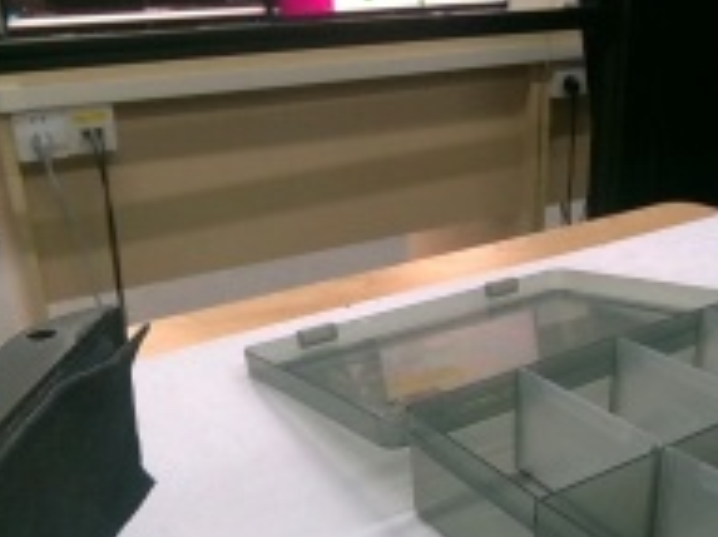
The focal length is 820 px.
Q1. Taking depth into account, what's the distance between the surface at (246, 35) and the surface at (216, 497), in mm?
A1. 969 mm or so.

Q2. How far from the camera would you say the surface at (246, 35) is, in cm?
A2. Around 116.9 cm.

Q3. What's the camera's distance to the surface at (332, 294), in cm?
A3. 53.8 cm, roughly.

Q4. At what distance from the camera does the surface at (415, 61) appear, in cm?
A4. It's roughly 173.1 cm from the lens.

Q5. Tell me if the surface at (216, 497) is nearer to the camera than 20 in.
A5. yes

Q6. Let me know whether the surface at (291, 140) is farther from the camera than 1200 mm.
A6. yes

